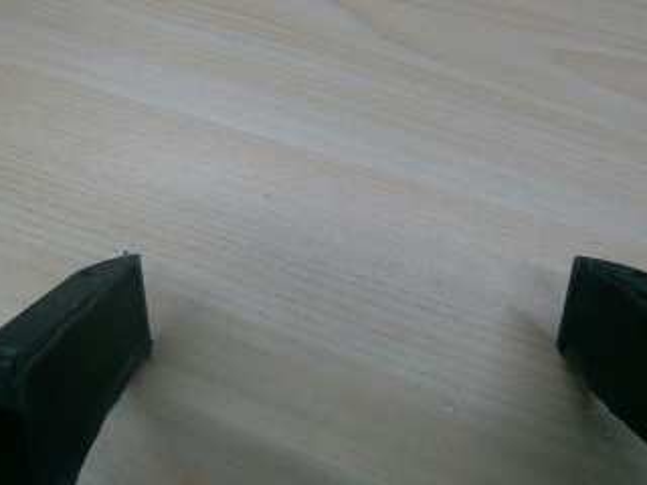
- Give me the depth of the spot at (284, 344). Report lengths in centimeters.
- 9.9 centimetres
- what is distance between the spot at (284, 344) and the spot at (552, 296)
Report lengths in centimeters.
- 6.5 centimetres
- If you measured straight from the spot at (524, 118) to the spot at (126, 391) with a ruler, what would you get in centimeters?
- 12.9 centimetres
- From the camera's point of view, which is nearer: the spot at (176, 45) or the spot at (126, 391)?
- the spot at (126, 391)
